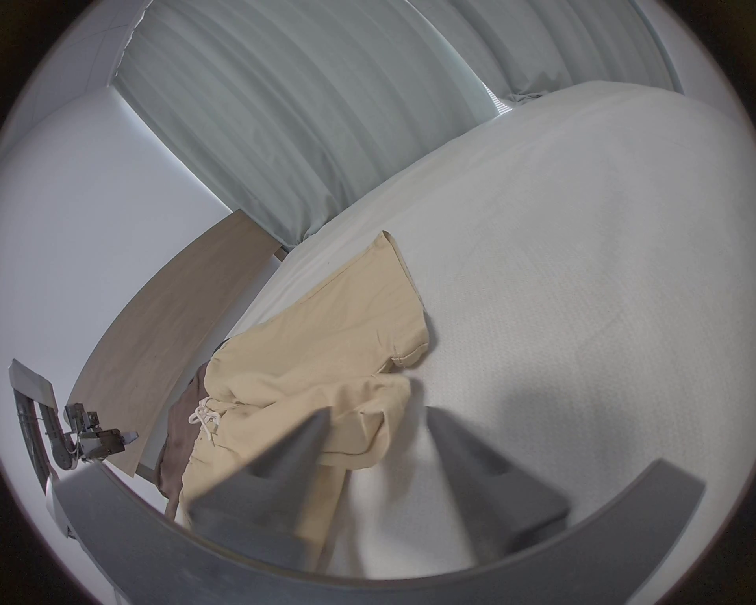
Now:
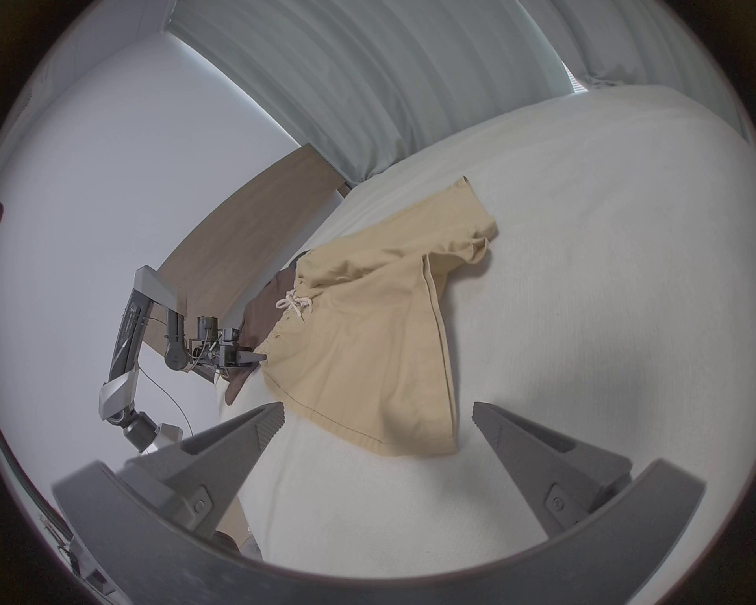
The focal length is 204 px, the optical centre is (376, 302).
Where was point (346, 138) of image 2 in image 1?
[277, 200]
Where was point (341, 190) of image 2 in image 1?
[278, 255]
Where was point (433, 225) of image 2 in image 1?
[341, 318]
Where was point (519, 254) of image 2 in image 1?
[482, 394]
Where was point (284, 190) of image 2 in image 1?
[214, 262]
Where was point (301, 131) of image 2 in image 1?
[231, 196]
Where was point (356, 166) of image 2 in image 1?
[290, 229]
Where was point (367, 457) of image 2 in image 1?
out of view
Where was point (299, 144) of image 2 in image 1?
[231, 210]
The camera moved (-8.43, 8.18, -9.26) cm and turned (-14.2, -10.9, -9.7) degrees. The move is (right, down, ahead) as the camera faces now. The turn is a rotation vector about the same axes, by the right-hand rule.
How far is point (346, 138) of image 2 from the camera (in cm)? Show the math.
Same point in image 1: (277, 200)
Lens distortion: too large to triangulate
Depth ≈ 107.8 cm
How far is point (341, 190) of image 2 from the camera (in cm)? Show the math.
Same point in image 1: (278, 255)
Lens distortion: too large to triangulate
Depth ≈ 135.2 cm
